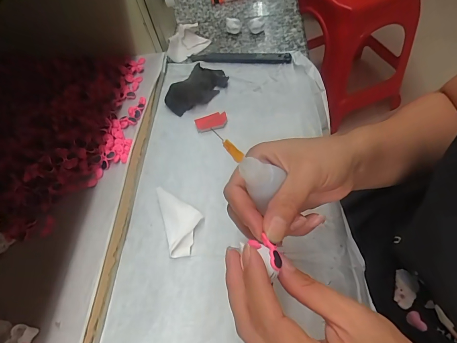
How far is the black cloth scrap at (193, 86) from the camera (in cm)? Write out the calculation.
Edges: (172, 112), (222, 70)
True size: about 8.5 cm
Apparent size = sqrt((222 - 172)^2 + (112 - 70)^2) = 65 px
Focal length: about 310 px
Depth = focal length * true size / apparent size = 310 * 8.5 / 65 = 40.5 cm
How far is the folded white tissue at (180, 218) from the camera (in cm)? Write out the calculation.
Edges: (159, 186), (174, 258)
True size: about 7.4 cm
Apparent size = sqrt((174 - 159)^2 + (258 - 186)^2) = 74 px
Depth = focal length * true size / apparent size = 310 * 7.4 / 74 = 31.0 cm
